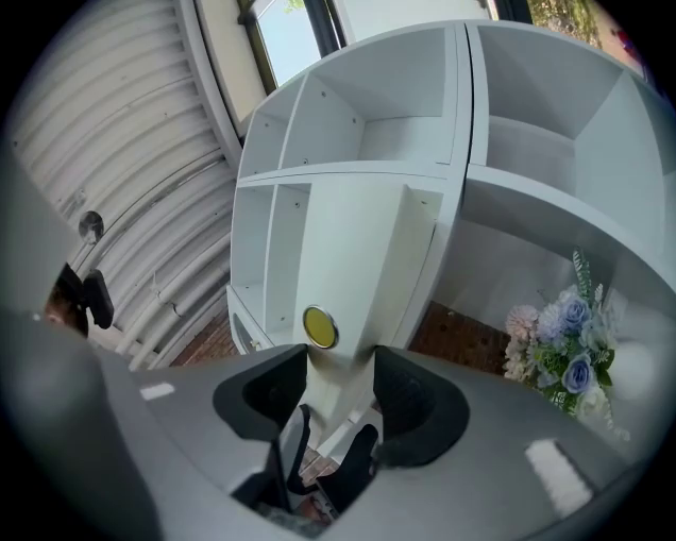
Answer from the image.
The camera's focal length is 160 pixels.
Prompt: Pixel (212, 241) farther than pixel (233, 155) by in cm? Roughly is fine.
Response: 31 cm.

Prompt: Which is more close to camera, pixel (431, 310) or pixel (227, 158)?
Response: Pixel (431, 310).

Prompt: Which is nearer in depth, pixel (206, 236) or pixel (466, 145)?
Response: Pixel (466, 145).

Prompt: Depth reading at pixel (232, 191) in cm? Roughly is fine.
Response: 122 cm.

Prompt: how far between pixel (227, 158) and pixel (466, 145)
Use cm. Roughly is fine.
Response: 159 cm.

